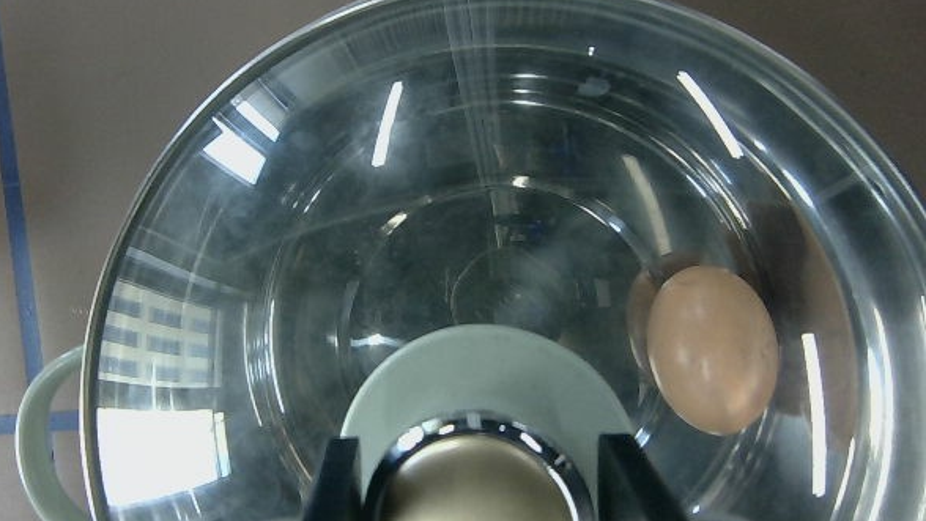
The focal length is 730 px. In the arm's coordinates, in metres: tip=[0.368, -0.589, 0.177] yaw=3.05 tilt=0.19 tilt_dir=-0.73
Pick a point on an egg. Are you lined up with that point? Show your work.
Egg: pixel (711, 332)
Going straight down, the gripper lands at: (481, 476)
Gap right in the picture ≈ 0.070 m
Gap up in the picture ≈ 0.017 m
Picture right, in the arm's axes = (cos(yaw), sin(yaw)) = (cos(3.05), sin(3.05)) = (-0.996, 0.091)
Picture up, in the arm's axes = (-sin(yaw), cos(yaw)) = (-0.091, -0.996)
Move = gap right × picture right + gap up × picture up = 0.070 × (-0.996, 0.091) + 0.017 × (-0.091, -0.996) = (-0.071, -0.011) m
New position = tip + move = (0.368, -0.589) + (-0.071, -0.011) = (0.297, -0.600) m
Length of the move = √((-0.071)² + (-0.011)²) = 0.072 m
Lined up (within 0.02 m)? 0.072 ≥ 0.02, so no
